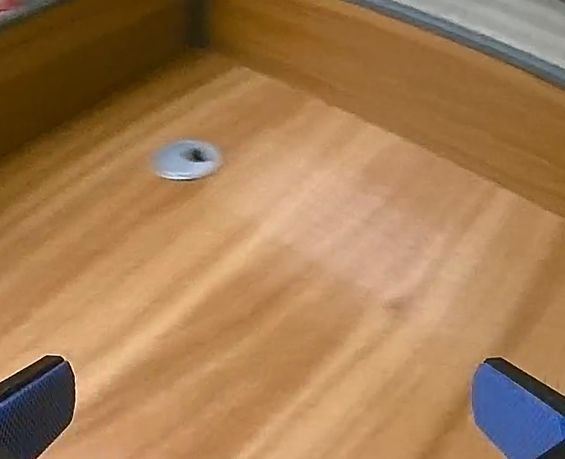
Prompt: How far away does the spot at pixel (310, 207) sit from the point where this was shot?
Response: 52.6 cm.

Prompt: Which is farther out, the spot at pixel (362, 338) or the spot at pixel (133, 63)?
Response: The spot at pixel (133, 63).

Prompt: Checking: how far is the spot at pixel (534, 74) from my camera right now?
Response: 49.4 cm.

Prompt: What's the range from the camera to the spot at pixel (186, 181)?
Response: 53.9 cm.

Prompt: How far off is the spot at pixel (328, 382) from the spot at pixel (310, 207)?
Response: 17.4 cm.

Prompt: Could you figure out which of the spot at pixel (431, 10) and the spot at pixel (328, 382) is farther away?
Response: The spot at pixel (431, 10).

